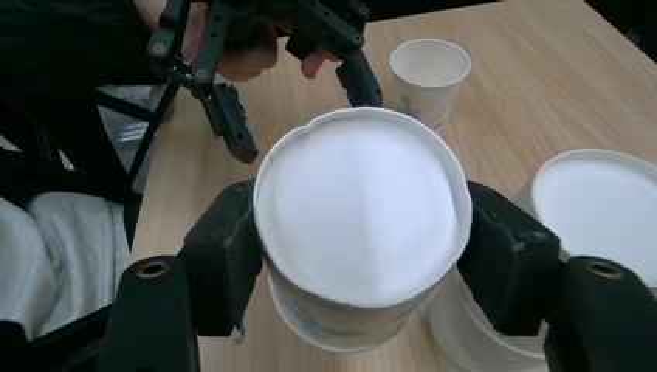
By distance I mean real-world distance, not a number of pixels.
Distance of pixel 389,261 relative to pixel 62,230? 384 mm
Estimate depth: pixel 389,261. 77 mm
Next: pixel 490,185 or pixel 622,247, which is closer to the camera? Pixel 622,247
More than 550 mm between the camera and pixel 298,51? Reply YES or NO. NO
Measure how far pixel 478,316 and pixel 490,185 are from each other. 187 mm
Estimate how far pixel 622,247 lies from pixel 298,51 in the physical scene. 196 mm
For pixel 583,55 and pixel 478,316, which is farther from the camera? Pixel 583,55
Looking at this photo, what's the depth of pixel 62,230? 337 mm
